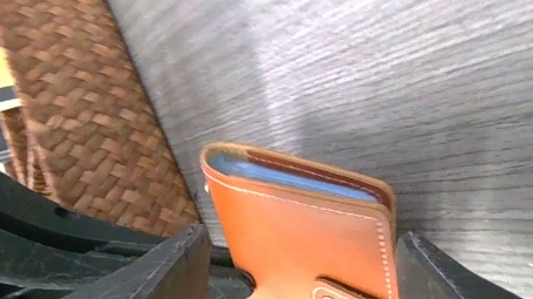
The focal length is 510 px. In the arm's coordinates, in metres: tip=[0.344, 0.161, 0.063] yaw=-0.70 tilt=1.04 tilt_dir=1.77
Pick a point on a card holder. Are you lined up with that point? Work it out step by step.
Card holder: pixel (307, 212)
Where the gripper would land, going straight down: (347, 225)
Offset right in the image ~ -0.015 m
Offset up in the image ~ 0.001 m
Image right, in the arm's axes = (cos(yaw), sin(yaw)) = (cos(-0.70), sin(-0.70)) = (0.765, -0.644)
Image up, in the arm's axes = (-sin(yaw), cos(yaw)) = (0.644, 0.765)
Move = offset right * image right + offset up * image up = -0.015 * (0.765, -0.644) + 0.001 * (0.644, 0.765) = (-0.011, 0.010) m
New position = tip + move = (0.344, 0.161) + (-0.011, 0.010) = (0.333, 0.171) m
Distance to move = sqrt((-0.011)**2 + 0.010**2) = 0.015 m
Lined up (within 0.02 m)? 0.015 < 0.02, so yes
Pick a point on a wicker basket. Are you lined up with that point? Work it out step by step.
Wicker basket: pixel (92, 157)
Where the gripper would land, going straight down: (347, 225)
Offset right in the image ~ -0.208 m
Offset up in the image ~ -0.020 m (measured parallel to the ground, though from here the point appears above the landing spot)
Image right, in the arm's axes = (cos(yaw), sin(yaw)) = (cos(-0.70), sin(-0.70)) = (0.765, -0.644)
Image up, in the arm's axes = (-sin(yaw), cos(yaw)) = (0.644, 0.765)
Move = offset right * image right + offset up * image up = -0.208 * (0.765, -0.644) + (-0.020) * (0.644, 0.765) = (-0.172, 0.119) m
New position = tip + move = (0.344, 0.161) + (-0.172, 0.119) = (0.172, 0.280) m
Distance to move = sqrt((-0.172)**2 + 0.119**2) = 0.209 m
Lined up (within 0.02 m)? 0.209 >= 0.02, so no
